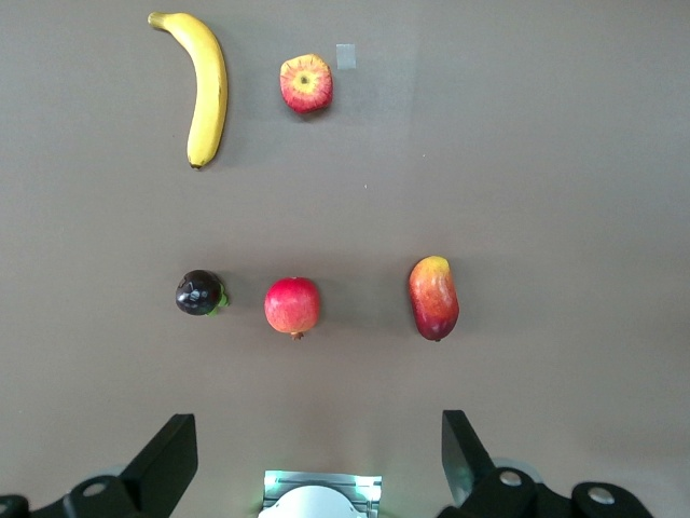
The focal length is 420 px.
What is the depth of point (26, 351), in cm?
63.4
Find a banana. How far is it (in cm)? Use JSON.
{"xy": [188, 29], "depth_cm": 50.2}
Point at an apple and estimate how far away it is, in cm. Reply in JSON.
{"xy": [305, 75], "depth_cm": 49.0}
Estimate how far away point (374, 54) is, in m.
0.537
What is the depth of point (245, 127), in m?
0.559
